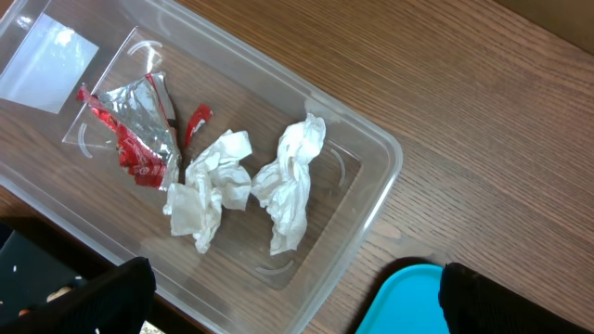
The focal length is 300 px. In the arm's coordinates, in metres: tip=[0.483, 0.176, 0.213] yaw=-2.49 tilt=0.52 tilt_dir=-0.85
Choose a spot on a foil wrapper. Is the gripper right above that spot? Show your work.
Foil wrapper: pixel (133, 108)
Where the gripper would land: (304, 217)
Gap right in the picture ≈ -0.179 m
Gap up in the picture ≈ 0.107 m
Picture right, in the arm's axes = (cos(yaw), sin(yaw)) = (cos(-2.49), sin(-2.49)) = (-0.795, -0.606)
Picture up, in the arm's axes = (-sin(yaw), cos(yaw)) = (0.606, -0.795)
Move = gap right × picture right + gap up × picture up = -0.179 × (-0.795, -0.606) + 0.107 × (0.606, -0.795) = (0.207, 0.023) m
New position = tip + move = (0.483, 0.176) + (0.207, 0.023) = (0.690, 0.199) m
Distance to move = √(0.207² + 0.023²) = 0.208 m
Lined up (within 0.02 m)? 0.208 ≥ 0.02, so no
